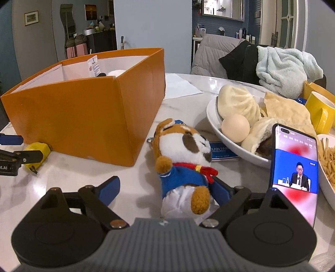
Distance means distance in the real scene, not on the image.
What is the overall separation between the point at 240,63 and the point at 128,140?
0.720 m

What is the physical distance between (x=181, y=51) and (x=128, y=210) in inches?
71.57

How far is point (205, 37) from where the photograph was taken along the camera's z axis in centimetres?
76.1

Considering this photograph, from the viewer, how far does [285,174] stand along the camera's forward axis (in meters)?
0.122

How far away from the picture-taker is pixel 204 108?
0.313 metres

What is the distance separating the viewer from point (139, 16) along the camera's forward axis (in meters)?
1.352

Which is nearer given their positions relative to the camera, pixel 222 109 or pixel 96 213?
pixel 96 213

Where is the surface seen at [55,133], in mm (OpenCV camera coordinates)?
(-160, -11, 187)

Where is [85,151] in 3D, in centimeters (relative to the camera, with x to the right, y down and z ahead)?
(-10.9, 1.4, 19.6)

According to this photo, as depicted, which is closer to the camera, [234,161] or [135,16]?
[234,161]

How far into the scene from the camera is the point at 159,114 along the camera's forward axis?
29.8 cm

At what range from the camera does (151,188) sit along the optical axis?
0.175 meters

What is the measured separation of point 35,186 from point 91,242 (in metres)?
0.210

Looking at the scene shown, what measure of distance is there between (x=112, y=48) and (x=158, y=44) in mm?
1881

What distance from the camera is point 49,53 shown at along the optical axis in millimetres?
1634

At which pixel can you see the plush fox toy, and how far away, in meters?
[184, 159], 0.140 meters

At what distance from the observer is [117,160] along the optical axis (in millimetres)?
193

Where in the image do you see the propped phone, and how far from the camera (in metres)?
(295,167), 0.122 metres

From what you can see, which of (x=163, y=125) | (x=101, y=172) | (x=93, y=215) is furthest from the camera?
(x=101, y=172)
